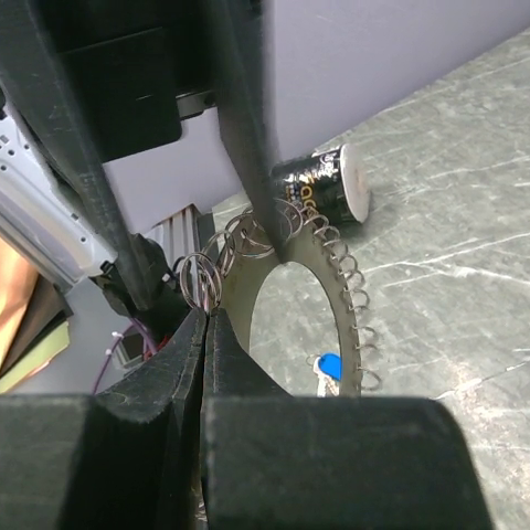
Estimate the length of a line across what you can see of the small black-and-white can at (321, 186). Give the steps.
Real size ≈ 9.1 cm
Edges: (312, 154), (333, 224)
Apparent size = √((333 − 312)² + (224 − 154)²) = 73 px
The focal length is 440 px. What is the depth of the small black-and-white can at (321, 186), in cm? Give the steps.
Distance = focal length × real size / apparent size = 440 × 9.1 / 73 = 54.8 cm
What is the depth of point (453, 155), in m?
0.563
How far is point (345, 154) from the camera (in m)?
0.517
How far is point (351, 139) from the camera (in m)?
0.718
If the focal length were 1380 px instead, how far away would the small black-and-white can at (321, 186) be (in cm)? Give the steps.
Distance = focal length × real size / apparent size = 1380 × 9.1 / 73 = 172.0 cm
